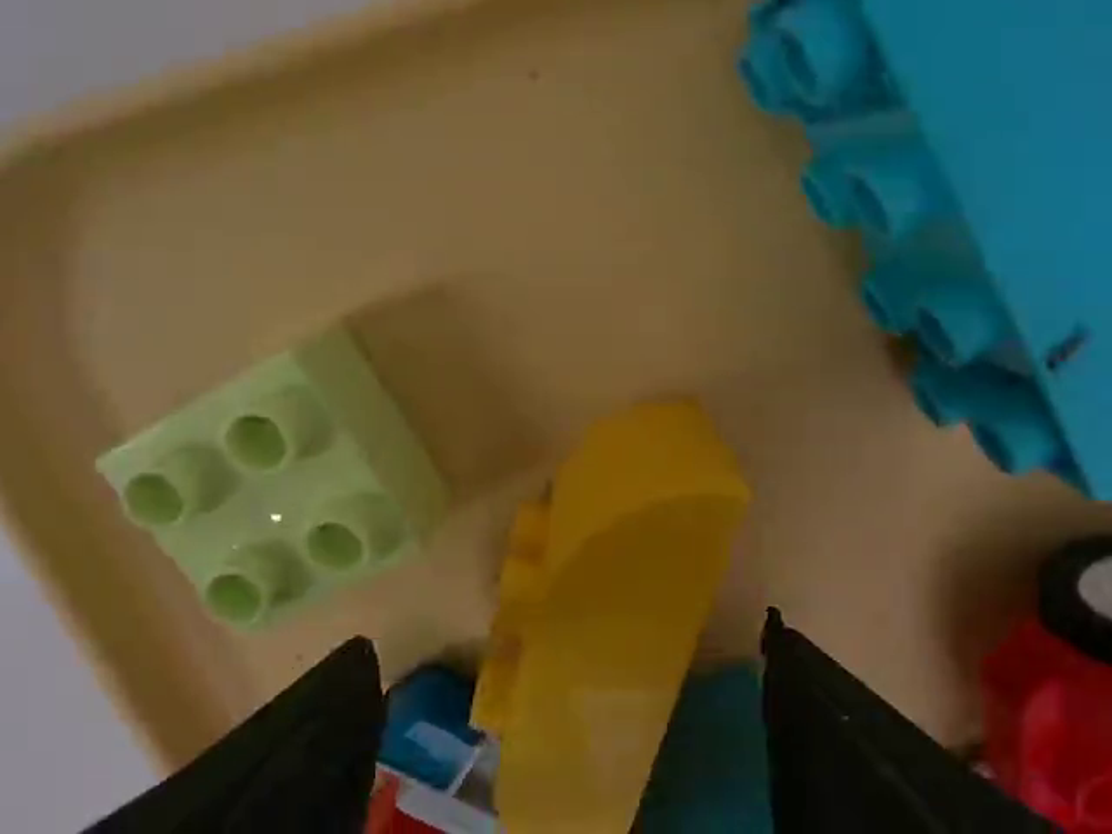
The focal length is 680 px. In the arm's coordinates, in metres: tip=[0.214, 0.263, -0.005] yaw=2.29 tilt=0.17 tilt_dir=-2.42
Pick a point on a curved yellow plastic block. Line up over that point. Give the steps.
Curved yellow plastic block: at (635, 593)
Spot straight below the gripper: (574, 669)
Offset right in the picture ≈ 0.007 m
Offset up in the picture ≈ 0.017 m
Picture right, in the arm's axes = (cos(yaw), sin(yaw)) = (cos(2.29), sin(2.29)) = (-0.659, 0.752)
Picture up, in the arm's axes = (-sin(yaw), cos(yaw)) = (-0.752, -0.659)
Move = offset right * picture right + offset up * picture up = 0.007 * (-0.659, 0.752) + 0.017 * (-0.752, -0.659) = (-0.017, -0.006) m
Target = tip + move = (0.214, 0.263) + (-0.017, -0.006) = (0.197, 0.257) m
Distance to move = sqrt((-0.017)^2 + (-0.006)^2) = 0.018 m
Lined up to begin with (within 0.02 m)? 0.018 < 0.02, so yes
